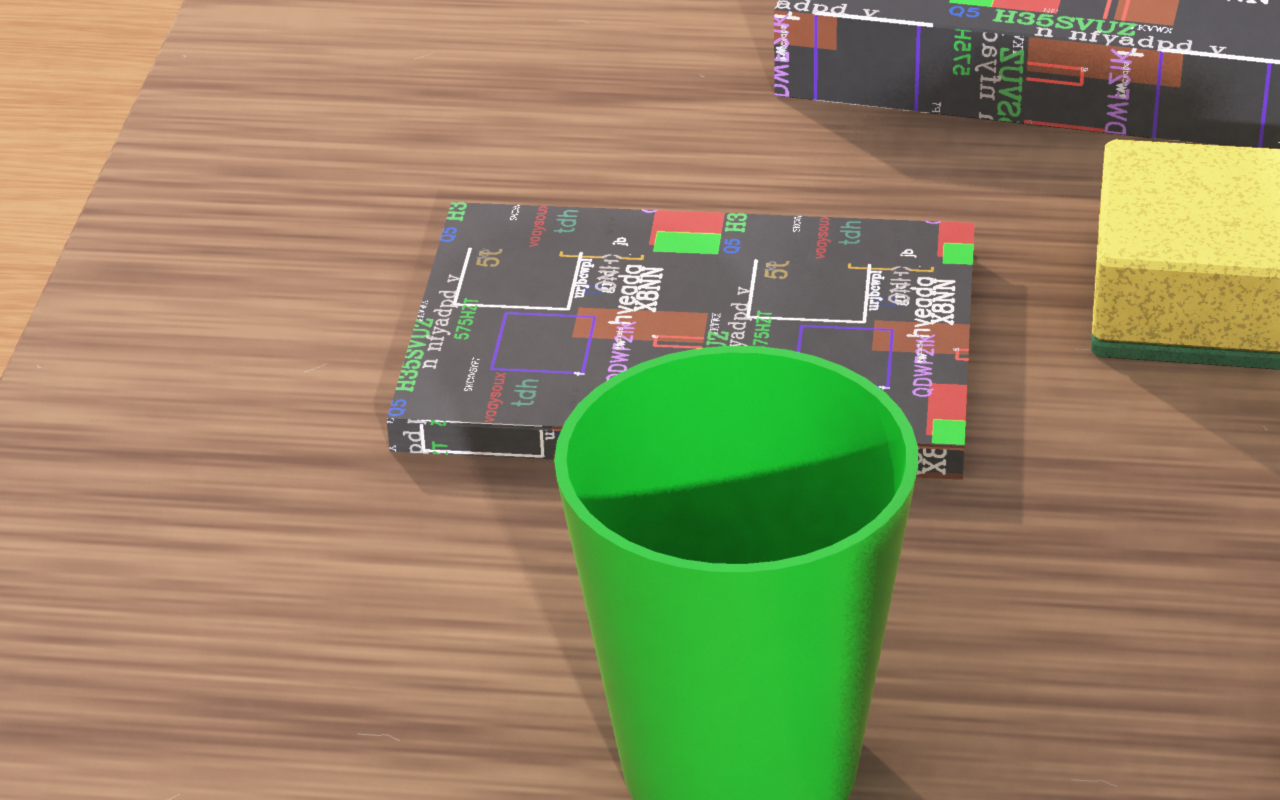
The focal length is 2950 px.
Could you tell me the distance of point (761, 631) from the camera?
2.377 feet

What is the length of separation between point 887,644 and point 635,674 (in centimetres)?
12.1

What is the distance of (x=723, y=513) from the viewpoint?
804 millimetres

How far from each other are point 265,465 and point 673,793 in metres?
0.21

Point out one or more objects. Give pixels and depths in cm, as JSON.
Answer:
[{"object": "cup", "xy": [737, 635], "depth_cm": 72.5}]

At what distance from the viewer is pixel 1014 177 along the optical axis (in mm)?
1040

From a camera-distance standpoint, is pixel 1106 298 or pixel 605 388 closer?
pixel 605 388

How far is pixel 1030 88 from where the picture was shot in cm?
105.7

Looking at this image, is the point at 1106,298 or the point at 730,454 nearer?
the point at 730,454

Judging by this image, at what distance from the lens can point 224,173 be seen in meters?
1.06

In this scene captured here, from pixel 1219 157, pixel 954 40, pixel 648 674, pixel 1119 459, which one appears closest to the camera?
pixel 648 674

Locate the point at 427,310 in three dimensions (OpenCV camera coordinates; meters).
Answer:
(-0.070, -0.029, 0.965)

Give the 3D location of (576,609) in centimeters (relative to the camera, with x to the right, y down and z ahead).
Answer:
(-1.9, 6.1, 86.4)

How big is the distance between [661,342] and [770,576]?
24.5cm

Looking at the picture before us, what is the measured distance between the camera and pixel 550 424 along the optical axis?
915 millimetres

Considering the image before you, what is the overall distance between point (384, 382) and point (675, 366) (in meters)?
0.20

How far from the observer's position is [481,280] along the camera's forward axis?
978mm

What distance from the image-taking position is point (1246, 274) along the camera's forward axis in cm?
92.6
